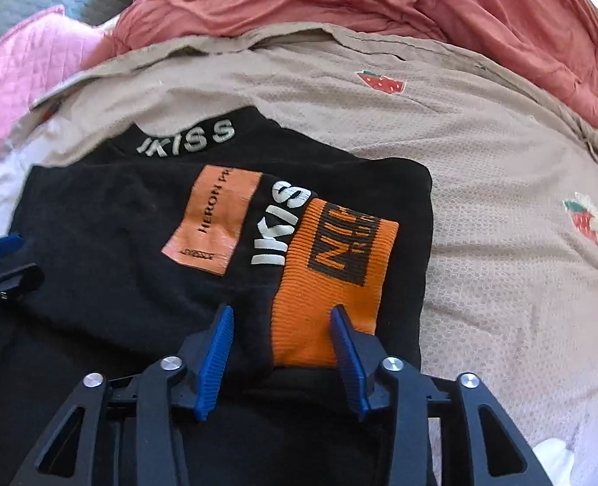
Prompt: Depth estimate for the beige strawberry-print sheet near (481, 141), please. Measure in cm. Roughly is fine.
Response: 22

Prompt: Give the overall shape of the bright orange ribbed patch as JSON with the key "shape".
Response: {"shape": "roughly rectangular"}

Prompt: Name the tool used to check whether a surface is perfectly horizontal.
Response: A spirit level

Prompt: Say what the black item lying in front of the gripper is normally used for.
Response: Wearing as clothing

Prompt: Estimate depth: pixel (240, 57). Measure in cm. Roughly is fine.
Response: 34

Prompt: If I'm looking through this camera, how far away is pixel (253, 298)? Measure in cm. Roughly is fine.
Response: 12

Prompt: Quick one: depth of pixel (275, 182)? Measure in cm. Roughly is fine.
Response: 16

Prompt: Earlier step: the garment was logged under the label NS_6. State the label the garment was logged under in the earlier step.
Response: NS_6

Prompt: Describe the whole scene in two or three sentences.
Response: A black garment with white lettering and orange patches lies folded on a beige sheet decorated with strawberries. Reddish and pink fabrics are bunched up behind it. Black gripper jaws with blue pads reach in from the bottom of the view, and part of another blue and black piece shows at the left edge.

